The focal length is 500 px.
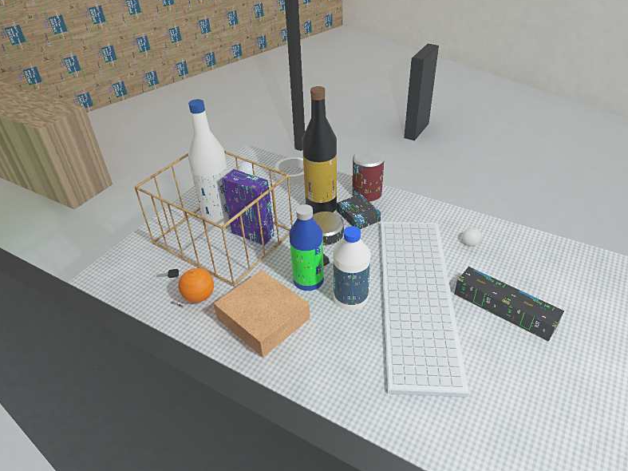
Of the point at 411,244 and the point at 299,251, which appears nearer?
the point at 299,251

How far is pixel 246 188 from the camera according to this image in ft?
3.37

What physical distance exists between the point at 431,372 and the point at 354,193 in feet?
1.71

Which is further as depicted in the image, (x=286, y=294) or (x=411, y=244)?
(x=411, y=244)

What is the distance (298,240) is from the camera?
923 millimetres

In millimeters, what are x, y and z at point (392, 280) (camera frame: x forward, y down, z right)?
(995, 90, 158)

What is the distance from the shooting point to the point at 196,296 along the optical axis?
0.96 meters

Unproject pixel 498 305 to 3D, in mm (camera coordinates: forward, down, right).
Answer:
(923, 129, 341)

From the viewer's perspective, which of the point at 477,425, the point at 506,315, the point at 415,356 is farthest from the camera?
the point at 506,315

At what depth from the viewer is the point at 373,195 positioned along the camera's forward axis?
1206 millimetres

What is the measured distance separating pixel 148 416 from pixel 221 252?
0.63 m

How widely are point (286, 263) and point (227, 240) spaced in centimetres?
15.6

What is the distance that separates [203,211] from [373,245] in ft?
1.28

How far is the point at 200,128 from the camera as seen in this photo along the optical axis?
1.01 meters

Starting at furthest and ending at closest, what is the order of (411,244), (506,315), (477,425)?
(411,244) → (506,315) → (477,425)

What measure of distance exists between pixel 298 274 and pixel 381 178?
1.155 ft

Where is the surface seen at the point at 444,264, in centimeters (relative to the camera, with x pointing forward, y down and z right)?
(102.8, 6.0, 26.9)

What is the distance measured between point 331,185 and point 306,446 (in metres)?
0.85

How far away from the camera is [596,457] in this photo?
28.85 inches

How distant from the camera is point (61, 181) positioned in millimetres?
2562

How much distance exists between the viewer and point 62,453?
3.155ft

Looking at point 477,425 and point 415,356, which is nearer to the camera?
point 477,425

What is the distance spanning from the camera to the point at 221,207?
112.0 cm
